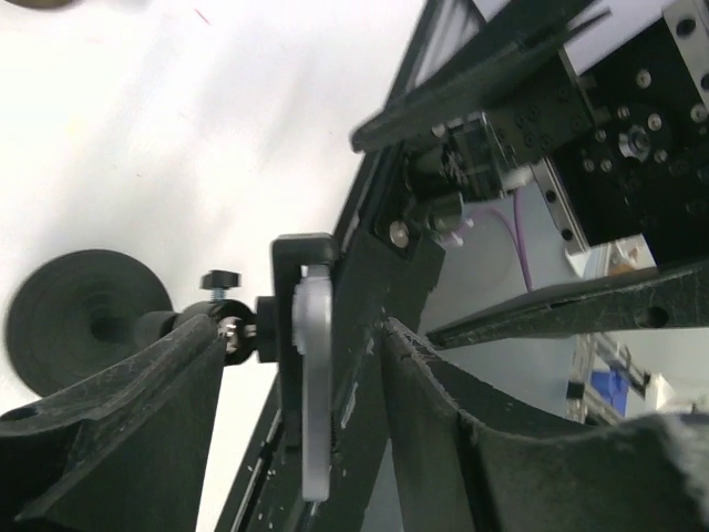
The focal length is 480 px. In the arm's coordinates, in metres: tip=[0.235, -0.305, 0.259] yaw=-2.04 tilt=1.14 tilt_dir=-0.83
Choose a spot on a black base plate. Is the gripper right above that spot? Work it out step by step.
Black base plate: pixel (81, 302)
Going straight down, the gripper lands at: (299, 324)
Error right in the picture ≈ -0.018 m
Error up in the picture ≈ 0.019 m
Picture right, in the arm's axes = (cos(yaw), sin(yaw)) = (cos(-2.04), sin(-2.04)) = (-0.452, -0.892)
Picture up, in the arm's axes = (-sin(yaw), cos(yaw)) = (0.892, -0.452)
Move = error right * picture right + error up * picture up = -0.018 * (-0.452, -0.892) + 0.019 * (0.892, -0.452) = (0.025, 0.007) m
Target = tip + move = (0.235, -0.305) + (0.025, 0.007) = (0.260, -0.298) m
Length of the move = sqrt(0.025^2 + 0.007^2) = 0.026 m
Lined up (within 0.02 m)? 0.026 >= 0.02, so no
